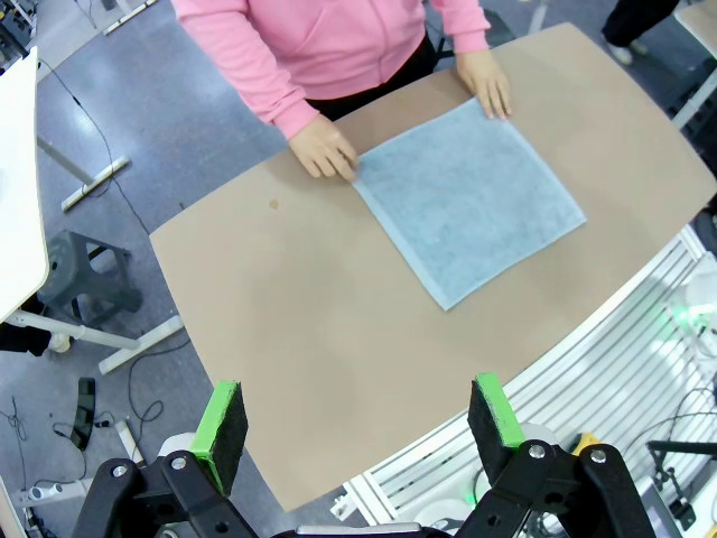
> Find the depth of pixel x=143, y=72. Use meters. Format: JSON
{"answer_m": 2.107}
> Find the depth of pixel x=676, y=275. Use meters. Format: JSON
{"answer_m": 0.785}
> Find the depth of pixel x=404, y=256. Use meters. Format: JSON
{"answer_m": 0.708}
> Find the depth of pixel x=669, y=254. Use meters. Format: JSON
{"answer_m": 0.800}
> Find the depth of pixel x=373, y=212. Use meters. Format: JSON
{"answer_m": 0.737}
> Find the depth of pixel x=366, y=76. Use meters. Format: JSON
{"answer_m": 0.839}
